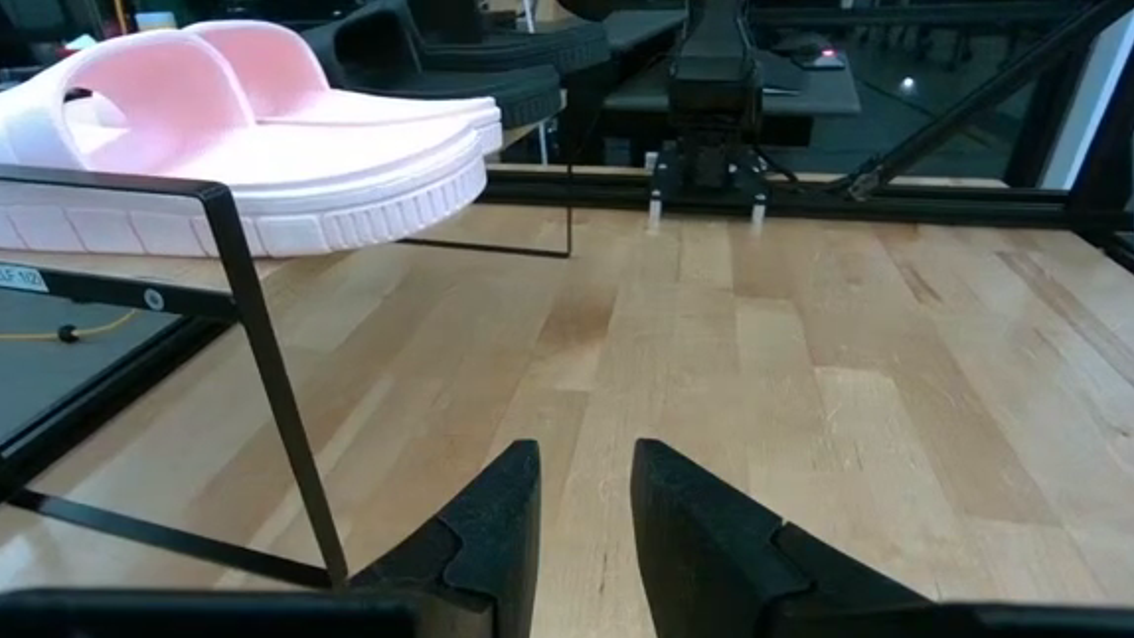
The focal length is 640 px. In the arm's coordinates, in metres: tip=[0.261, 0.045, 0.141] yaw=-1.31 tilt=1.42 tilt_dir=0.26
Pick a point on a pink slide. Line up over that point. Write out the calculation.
Pink slide: at (206, 127)
Where the gripper would land: below the image
Gap right in the image: about -0.154 m
Gap up in the image: about 0.211 m
Image right, in the arm's axes = (cos(yaw), sin(yaw)) = (cos(-1.31), sin(-1.31)) = (0.258, -0.966)
Image up, in the arm's axes = (-sin(yaw), cos(yaw)) = (0.966, 0.258)
Move = gap right * image right + gap up * image up = -0.154 * (0.258, -0.966) + 0.211 * (0.966, 0.258) = (0.164, 0.203) m
Target = tip + move = (0.261, 0.045) + (0.164, 0.203) = (0.425, 0.248) m
Length of the move = sqrt(0.164^2 + 0.203^2) = 0.261 m
Lined up to begin with (within 0.02 m)? 0.261 >= 0.02, so no
